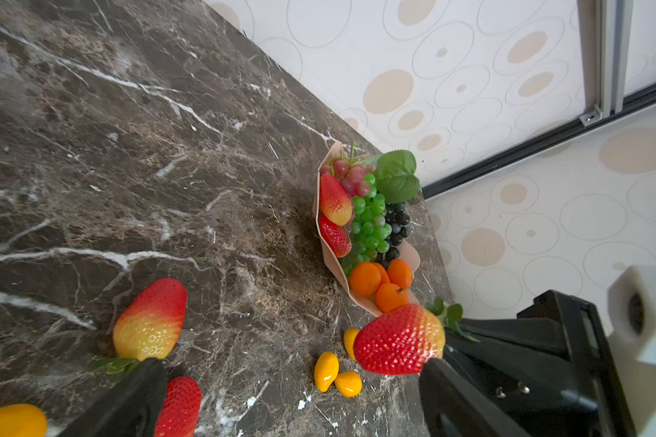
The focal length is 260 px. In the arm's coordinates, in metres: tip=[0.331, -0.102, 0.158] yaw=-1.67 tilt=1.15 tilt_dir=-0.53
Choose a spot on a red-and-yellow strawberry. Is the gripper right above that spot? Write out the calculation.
Red-and-yellow strawberry: at (403, 338)
Where the gripper would land: (148, 380)
Error right in the picture ≈ 0.099 m
Error up in the picture ≈ 0.020 m
Picture right, in the arm's axes = (cos(yaw), sin(yaw)) = (cos(-1.67), sin(-1.67)) = (-0.099, -0.995)
Picture up, in the arm's axes = (-sin(yaw), cos(yaw)) = (0.995, -0.099)
Move = error right × picture right + error up × picture up = 0.099 × (-0.099, -0.995) + 0.020 × (0.995, -0.099) = (0.010, -0.100) m
New position = tip + move = (0.331, -0.102) + (0.010, -0.100) = (0.341, -0.202) m
Distance to move = √(0.010² + (-0.100)²) = 0.100 m
Lined up (within 0.02 m)? 0.100 ≥ 0.02, so no
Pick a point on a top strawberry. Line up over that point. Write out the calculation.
Top strawberry: at (335, 201)
Where the gripper would land: (148, 380)
Error right in the picture ≈ 0.134 m
Error up in the picture ≈ 0.164 m
Picture right, in the arm's axes = (cos(yaw), sin(yaw)) = (cos(-1.67), sin(-1.67)) = (-0.099, -0.995)
Picture up, in the arm's axes = (-sin(yaw), cos(yaw)) = (0.995, -0.099)
Move = error right × picture right + error up × picture up = 0.134 × (-0.099, -0.995) + 0.164 × (0.995, -0.099) = (0.150, -0.150) m
New position = tip + move = (0.331, -0.102) + (0.150, -0.150) = (0.481, -0.252) m
Distance to move = √(0.150² + (-0.150)²) = 0.212 m
Lined up before the move (within 0.02 m)? 0.212 ≥ 0.02, so no
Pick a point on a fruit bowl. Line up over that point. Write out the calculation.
Fruit bowl: at (403, 248)
Where the gripper would land: (148, 380)
Error right in the picture ≈ 0.351 m
Error up in the picture ≈ 0.183 m
Picture right, in the arm's axes = (cos(yaw), sin(yaw)) = (cos(-1.67), sin(-1.67)) = (-0.099, -0.995)
Picture up, in the arm's axes = (-sin(yaw), cos(yaw)) = (0.995, -0.099)
Move = error right × picture right + error up × picture up = 0.351 × (-0.099, -0.995) + 0.183 × (0.995, -0.099) = (0.147, -0.367) m
New position = tip + move = (0.331, -0.102) + (0.147, -0.367) = (0.478, -0.469) m
Distance to move = √(0.147² + (-0.367)²) = 0.395 m
Lined up before the move (within 0.02 m)? 0.395 ≥ 0.02, so no
